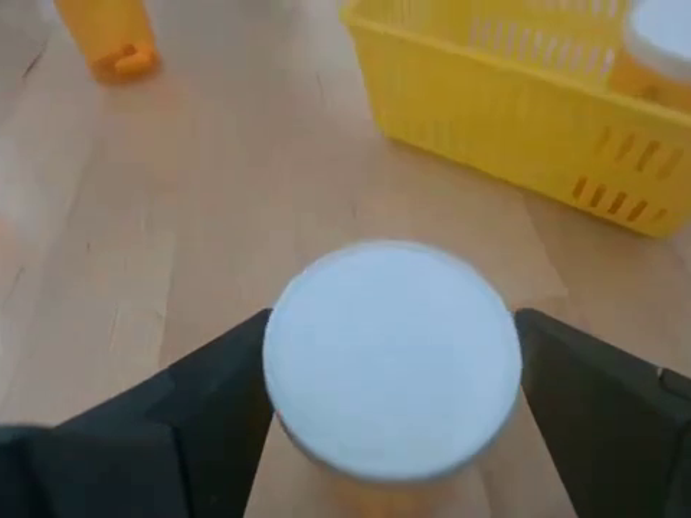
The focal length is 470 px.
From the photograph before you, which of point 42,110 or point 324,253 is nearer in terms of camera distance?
point 324,253

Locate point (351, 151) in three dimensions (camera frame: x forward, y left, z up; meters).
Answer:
(0.211, -0.003, 0.049)

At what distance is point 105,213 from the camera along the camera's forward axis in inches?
7.63

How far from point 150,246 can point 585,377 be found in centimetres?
15.7

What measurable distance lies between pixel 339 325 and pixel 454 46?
0.117 meters

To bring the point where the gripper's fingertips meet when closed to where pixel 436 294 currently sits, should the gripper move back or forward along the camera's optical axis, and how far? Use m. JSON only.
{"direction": "back", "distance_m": 0.022}

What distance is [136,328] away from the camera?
15.8cm

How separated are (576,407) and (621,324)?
0.084m

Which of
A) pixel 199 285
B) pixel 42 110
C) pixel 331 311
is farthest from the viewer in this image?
pixel 42 110

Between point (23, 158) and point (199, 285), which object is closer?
point (199, 285)

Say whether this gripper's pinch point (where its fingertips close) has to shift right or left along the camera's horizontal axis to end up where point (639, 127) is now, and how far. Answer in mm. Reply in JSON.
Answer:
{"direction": "right", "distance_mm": 75}

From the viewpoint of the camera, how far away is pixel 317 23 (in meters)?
0.291

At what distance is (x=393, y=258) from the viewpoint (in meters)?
0.092

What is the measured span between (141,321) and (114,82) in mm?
166

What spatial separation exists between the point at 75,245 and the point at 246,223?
6.7cm

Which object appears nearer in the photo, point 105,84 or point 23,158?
point 23,158

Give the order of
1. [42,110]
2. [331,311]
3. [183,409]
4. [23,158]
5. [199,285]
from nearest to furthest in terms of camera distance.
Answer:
[183,409]
[331,311]
[199,285]
[23,158]
[42,110]

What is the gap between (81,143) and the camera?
0.225 m

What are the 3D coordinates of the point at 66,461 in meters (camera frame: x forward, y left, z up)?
(0.038, 0.023, -0.017)

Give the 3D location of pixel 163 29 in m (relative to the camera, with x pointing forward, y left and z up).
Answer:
(0.297, 0.116, 0.146)

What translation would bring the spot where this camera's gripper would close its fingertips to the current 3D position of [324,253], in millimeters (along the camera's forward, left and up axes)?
(66, 21, 20)

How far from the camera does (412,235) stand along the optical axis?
0.583ft

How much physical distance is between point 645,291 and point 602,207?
0.034 m

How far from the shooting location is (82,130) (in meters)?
0.232

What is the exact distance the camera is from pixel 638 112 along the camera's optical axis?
0.133 metres

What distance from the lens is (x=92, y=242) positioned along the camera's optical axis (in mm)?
184

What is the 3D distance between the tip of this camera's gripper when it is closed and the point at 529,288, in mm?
72
